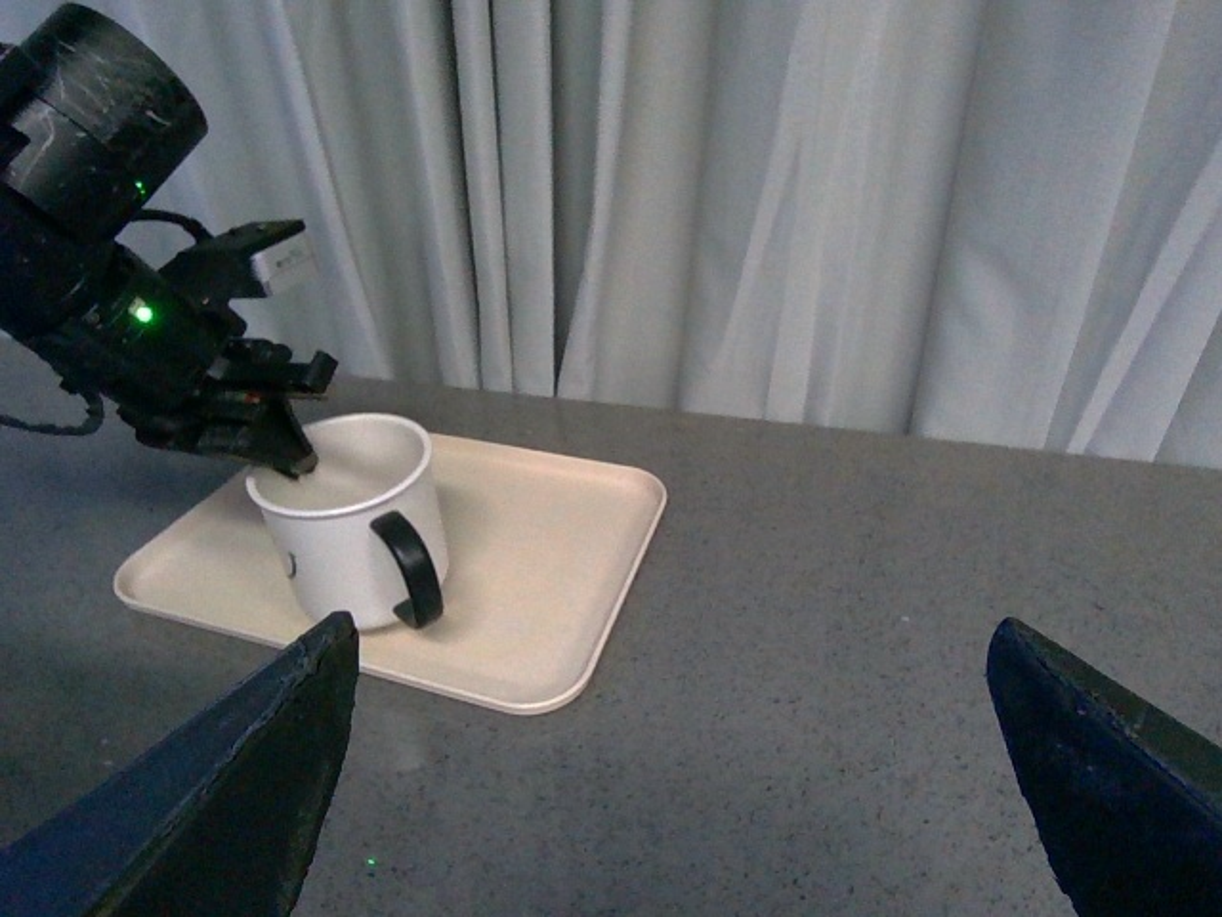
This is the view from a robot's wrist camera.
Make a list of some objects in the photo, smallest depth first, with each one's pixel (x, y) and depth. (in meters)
beige tray: [547, 549], 0.498 m
white curtain: [980, 220], 0.499 m

